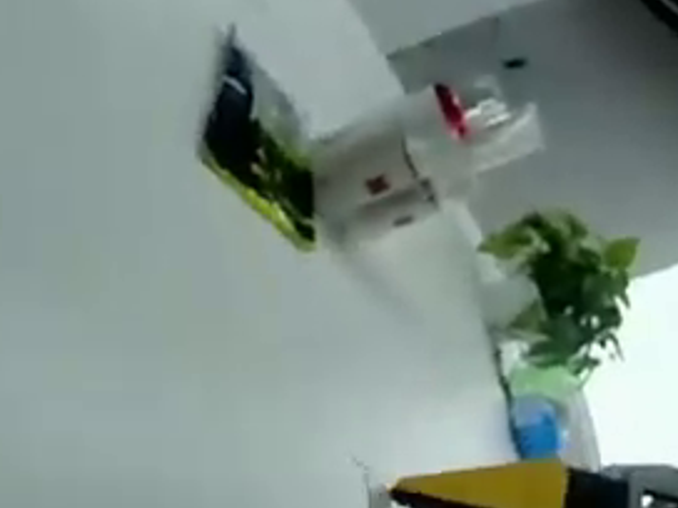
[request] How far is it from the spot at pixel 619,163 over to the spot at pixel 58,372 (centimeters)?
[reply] 303.7 cm.
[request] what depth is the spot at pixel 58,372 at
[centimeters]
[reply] 14.8 cm.
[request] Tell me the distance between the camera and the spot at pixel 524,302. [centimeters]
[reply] 108.1 cm.
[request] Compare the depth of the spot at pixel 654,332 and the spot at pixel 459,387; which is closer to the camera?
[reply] The spot at pixel 459,387.
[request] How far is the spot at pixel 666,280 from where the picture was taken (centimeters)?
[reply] 224.9 cm.
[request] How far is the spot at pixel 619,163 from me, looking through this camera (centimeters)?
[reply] 264.1 cm.
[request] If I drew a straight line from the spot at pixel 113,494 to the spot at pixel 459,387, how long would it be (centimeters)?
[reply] 54.4 cm.
